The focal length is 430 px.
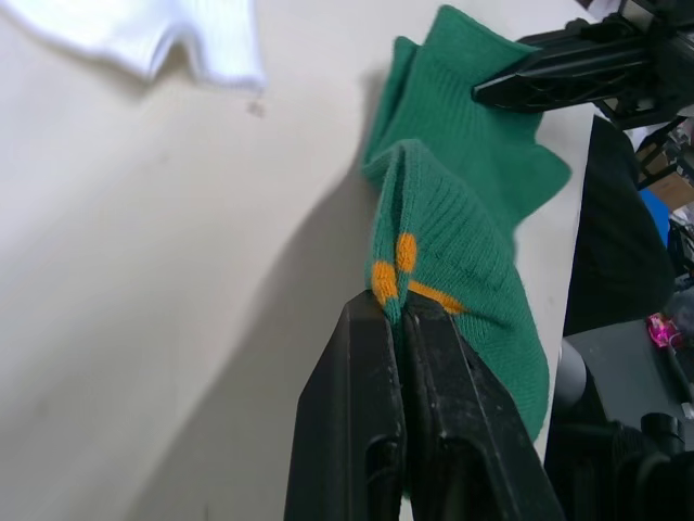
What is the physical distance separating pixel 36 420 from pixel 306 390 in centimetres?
6.5

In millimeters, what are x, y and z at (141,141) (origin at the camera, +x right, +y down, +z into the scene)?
(-62, -36, 129)

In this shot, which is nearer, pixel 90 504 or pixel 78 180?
pixel 90 504

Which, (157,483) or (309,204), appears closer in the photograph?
(157,483)

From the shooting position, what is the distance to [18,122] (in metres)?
0.113

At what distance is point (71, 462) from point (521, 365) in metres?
0.116

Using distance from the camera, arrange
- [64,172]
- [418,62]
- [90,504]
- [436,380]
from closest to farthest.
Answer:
1. [436,380]
2. [90,504]
3. [64,172]
4. [418,62]

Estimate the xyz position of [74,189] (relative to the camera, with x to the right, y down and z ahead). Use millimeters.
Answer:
(-72, -19, 113)

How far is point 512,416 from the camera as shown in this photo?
0.061 meters

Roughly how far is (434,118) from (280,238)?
0.094 meters

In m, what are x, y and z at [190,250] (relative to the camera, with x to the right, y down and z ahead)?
(-0.044, -0.003, 0.121)

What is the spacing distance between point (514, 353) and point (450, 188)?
5.2cm

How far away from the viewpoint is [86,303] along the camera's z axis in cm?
10.3

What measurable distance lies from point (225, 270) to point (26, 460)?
2.40 inches

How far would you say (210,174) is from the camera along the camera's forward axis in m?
0.136

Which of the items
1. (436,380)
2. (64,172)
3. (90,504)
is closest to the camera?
(436,380)

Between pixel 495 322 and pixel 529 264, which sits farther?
pixel 529 264

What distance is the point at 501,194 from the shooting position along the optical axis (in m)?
0.193

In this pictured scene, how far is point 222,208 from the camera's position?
133 mm

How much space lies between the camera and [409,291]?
0.287 feet

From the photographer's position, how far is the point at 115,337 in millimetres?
103

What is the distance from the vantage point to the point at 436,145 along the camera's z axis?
0.599ft
